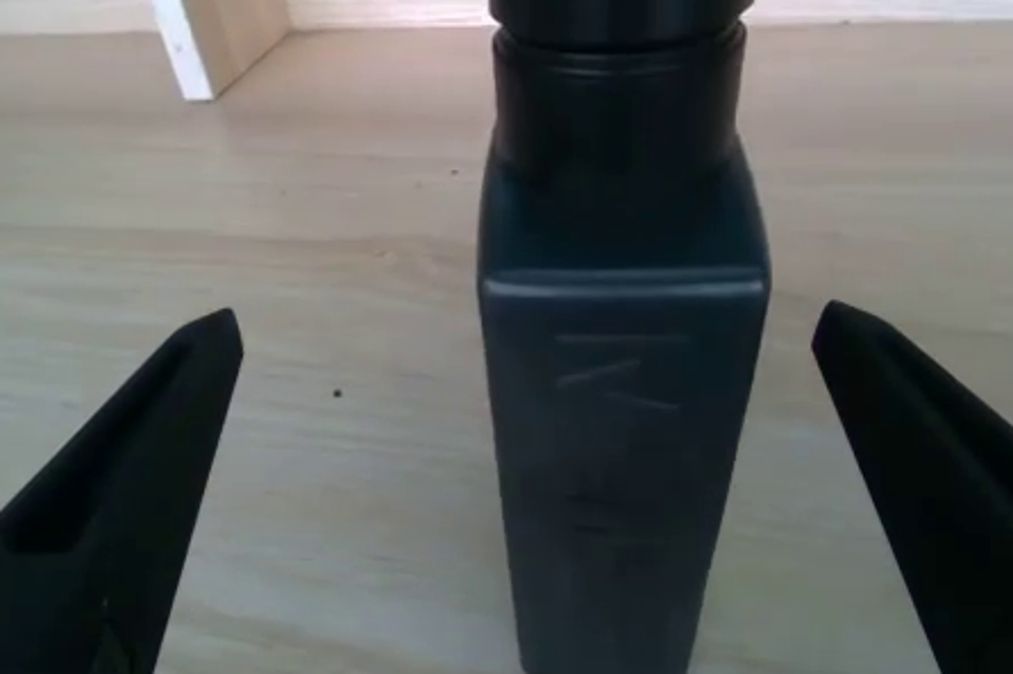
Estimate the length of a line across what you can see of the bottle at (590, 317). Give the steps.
Actual span ≈ 3.1 cm
Opposite edges: (480, 317), (764, 317)
Span in pixels = 764 - 480 = 284 px
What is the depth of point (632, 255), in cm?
7.9
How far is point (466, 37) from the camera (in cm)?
39.9
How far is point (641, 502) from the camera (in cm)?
10.3
